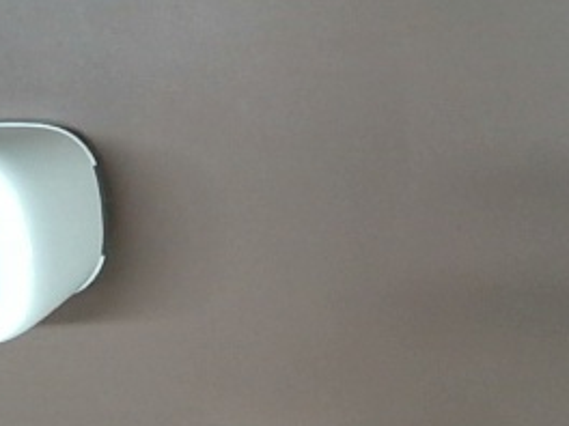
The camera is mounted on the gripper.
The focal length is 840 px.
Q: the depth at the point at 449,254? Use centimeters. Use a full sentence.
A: In this image, the depth of the point at 449,254 is roughly 64.7cm.
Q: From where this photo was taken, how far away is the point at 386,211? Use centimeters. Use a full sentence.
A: The camera is separated from the point at 386,211 by 64.4cm.
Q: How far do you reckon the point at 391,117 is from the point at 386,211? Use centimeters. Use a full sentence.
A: The point at 391,117 and the point at 386,211 are 7.3cm apart.
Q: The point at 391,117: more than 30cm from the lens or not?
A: yes
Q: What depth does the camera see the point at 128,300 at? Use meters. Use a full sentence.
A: The point at 128,300 lies at roughly 0.666m from the camera.
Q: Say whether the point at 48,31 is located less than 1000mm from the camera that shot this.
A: yes
